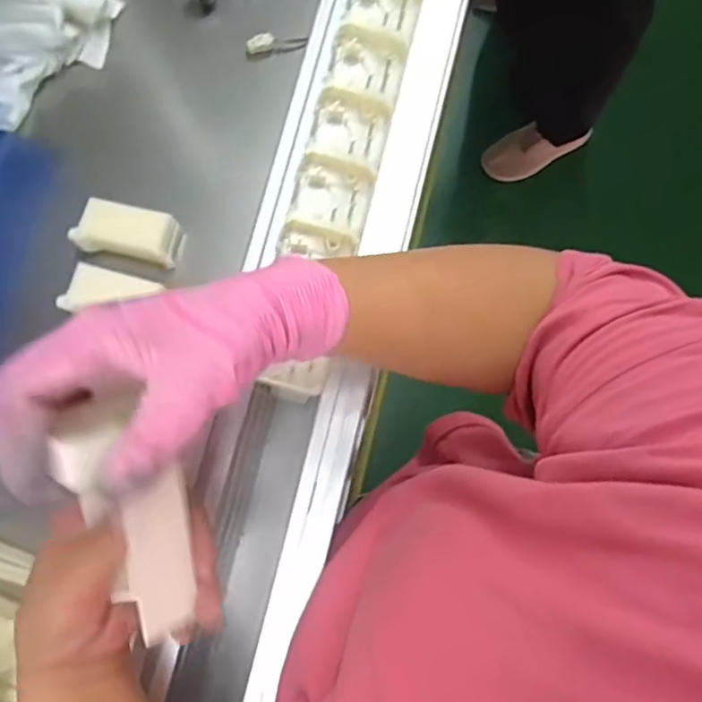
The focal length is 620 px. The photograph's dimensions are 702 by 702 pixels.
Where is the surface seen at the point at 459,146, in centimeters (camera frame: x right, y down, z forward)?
(24.4, -45.9, 139.1)

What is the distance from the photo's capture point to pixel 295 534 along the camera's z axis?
392 millimetres

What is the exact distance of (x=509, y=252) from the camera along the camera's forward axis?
341 mm

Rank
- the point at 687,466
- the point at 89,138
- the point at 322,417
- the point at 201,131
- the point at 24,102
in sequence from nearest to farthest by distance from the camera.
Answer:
the point at 687,466, the point at 322,417, the point at 24,102, the point at 89,138, the point at 201,131

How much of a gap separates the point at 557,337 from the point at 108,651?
0.272 meters

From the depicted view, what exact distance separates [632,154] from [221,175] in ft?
3.262

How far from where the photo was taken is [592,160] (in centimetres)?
138.3

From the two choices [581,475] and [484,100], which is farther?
[484,100]

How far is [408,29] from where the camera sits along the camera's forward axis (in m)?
0.457

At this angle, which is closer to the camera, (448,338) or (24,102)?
(448,338)

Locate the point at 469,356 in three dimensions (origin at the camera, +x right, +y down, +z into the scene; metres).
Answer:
(0.065, 0.003, 0.341)

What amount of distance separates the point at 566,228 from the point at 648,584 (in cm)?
134.7

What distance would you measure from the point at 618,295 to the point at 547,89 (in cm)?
115.9

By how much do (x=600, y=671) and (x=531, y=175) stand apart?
1349 millimetres

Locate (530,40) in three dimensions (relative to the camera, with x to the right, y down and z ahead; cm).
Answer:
(36.2, -62.5, 125.0)

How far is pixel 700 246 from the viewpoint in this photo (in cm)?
140.9

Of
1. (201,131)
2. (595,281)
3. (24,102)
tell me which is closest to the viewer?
(595,281)

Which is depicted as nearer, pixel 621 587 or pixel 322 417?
pixel 621 587

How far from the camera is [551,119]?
1321mm

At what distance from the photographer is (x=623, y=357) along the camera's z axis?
0.256 metres

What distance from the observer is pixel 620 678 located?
18.2 centimetres

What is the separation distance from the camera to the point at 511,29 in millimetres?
1279

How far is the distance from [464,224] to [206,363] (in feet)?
4.169
